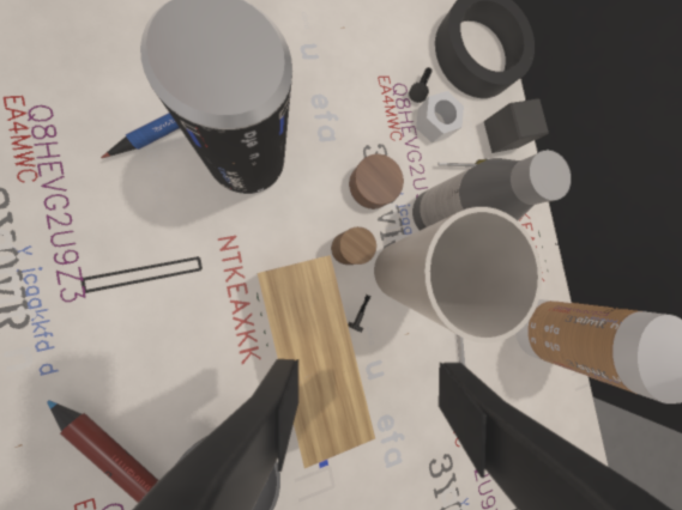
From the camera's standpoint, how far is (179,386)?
215mm

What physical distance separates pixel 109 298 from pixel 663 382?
1.318 feet

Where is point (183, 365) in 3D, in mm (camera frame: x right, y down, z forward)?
(-129, 89, 216)

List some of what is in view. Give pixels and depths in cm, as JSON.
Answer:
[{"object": "cup", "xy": [466, 274], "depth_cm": 22.0}, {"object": "bottle", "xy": [496, 188], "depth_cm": 18.0}, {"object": "cylinder", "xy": [354, 246], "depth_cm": 21.8}, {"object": "bolt", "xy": [360, 316], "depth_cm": 24.4}, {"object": "block", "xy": [321, 354], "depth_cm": 20.1}, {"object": "can", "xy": [223, 84], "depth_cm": 11.6}]

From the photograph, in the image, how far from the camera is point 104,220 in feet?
0.676

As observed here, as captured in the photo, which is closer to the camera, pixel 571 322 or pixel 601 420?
pixel 571 322

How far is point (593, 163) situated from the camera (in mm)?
535

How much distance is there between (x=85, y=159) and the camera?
0.669 feet

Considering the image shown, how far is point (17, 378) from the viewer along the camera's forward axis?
0.189 metres

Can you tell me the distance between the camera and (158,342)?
0.212 metres

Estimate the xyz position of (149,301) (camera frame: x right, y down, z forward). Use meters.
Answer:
(-0.155, 0.036, 0.212)

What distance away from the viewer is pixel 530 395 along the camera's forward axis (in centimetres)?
29.7

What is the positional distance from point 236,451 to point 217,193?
20.7cm

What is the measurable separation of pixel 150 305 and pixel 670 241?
73.5 centimetres

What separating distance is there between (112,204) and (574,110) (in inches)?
30.16

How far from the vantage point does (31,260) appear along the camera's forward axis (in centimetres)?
19.3

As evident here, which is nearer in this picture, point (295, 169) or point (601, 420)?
point (295, 169)
